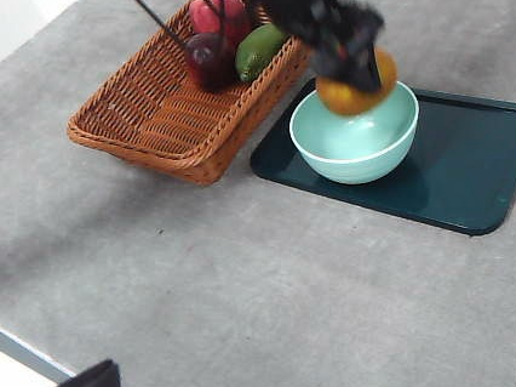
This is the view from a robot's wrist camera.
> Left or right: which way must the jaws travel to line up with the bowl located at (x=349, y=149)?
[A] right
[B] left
A
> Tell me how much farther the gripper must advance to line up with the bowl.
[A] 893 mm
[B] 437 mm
B
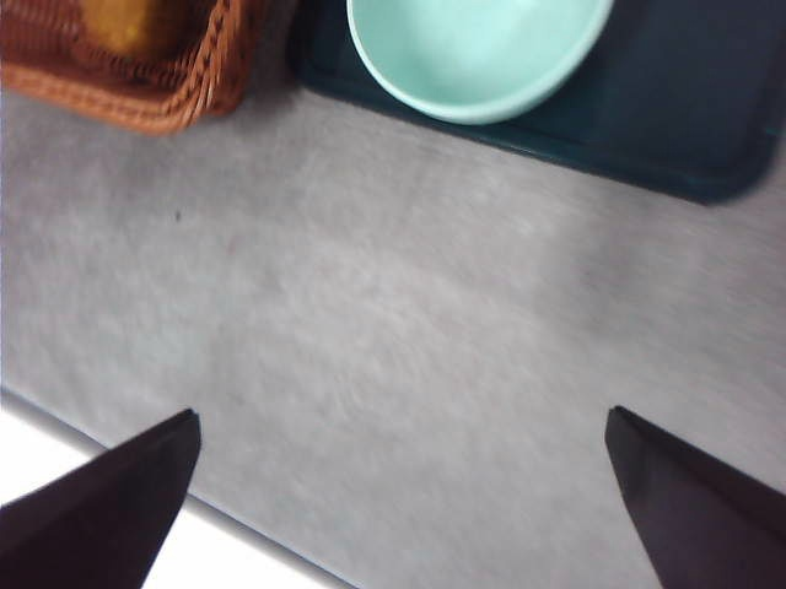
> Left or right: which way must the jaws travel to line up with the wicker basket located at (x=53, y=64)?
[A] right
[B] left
B
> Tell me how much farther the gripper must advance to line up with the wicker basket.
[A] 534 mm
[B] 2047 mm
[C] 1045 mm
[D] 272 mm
D
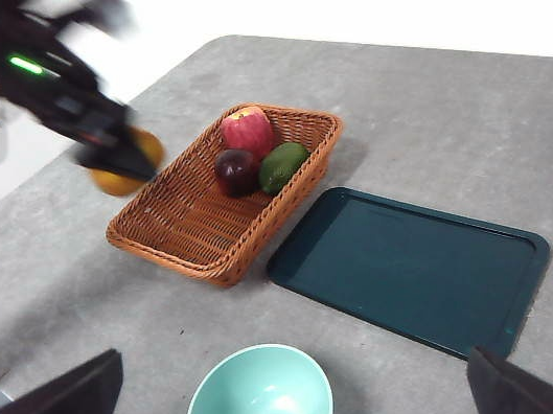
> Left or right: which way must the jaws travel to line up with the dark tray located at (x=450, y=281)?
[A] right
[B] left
A
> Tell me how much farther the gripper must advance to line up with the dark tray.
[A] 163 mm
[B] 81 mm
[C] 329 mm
C
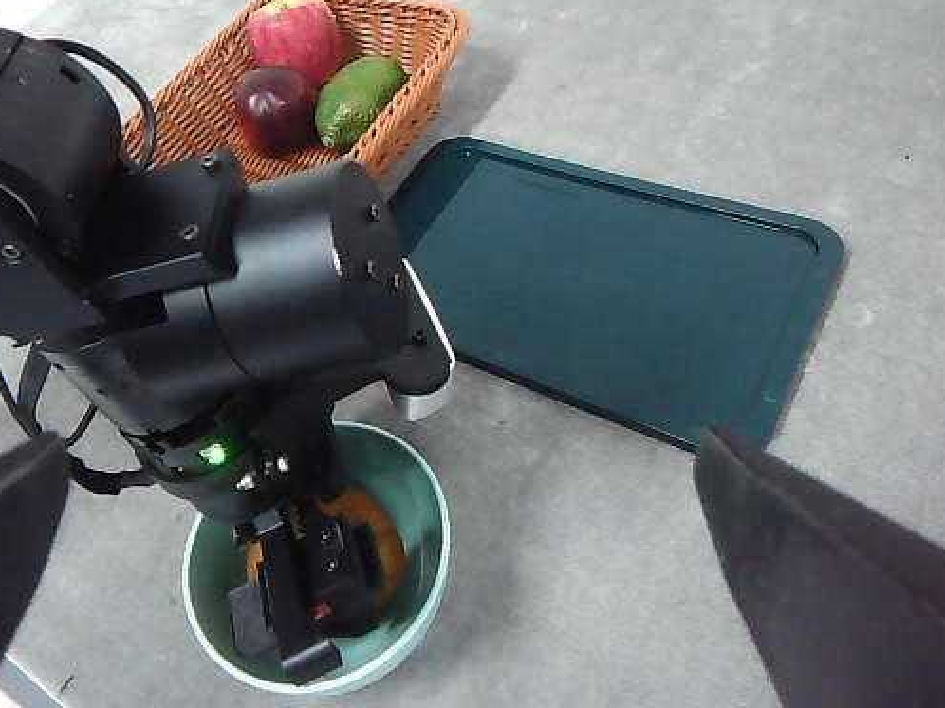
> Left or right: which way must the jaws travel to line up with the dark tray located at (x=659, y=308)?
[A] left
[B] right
B
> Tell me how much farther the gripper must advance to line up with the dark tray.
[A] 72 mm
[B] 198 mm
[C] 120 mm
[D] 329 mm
D
